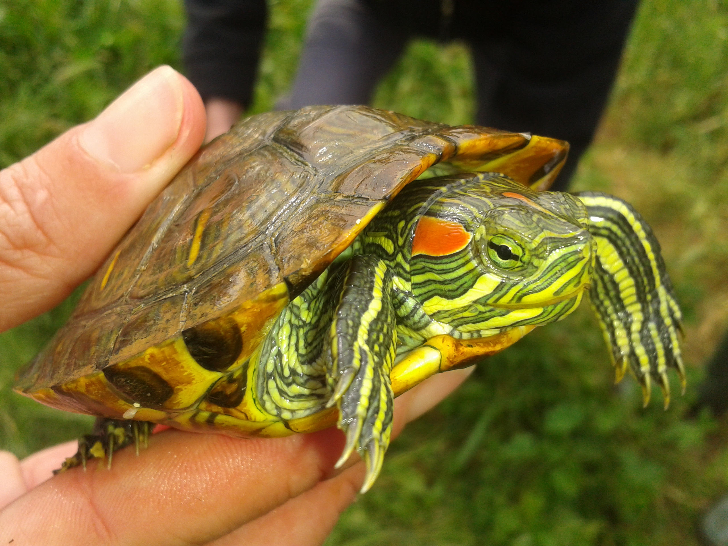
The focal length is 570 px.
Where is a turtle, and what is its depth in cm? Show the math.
Position in the image: (347, 279)
Edge pixels: (21, 371), (643, 223)
Size in the image = √((643 - 21)² + (371 - 223)²) = 639 px
Real size ≈ 12.3 cm
Depth = focal length × real size / size in the image = 570 × 12.3 / 639 = 11.0 cm
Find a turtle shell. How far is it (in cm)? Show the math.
Position in the image: (257, 233)
Edge pixels: (21, 373), (563, 141)
Size in the image = √((563 - 21)² + (373 - 141)²) = 590 px
Real size ≈ 11.3 cm
Depth = focal length × real size / size in the image = 570 × 11.3 / 590 = 10.9 cm
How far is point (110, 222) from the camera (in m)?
0.140
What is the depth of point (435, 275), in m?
0.110
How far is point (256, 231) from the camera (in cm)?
10.4
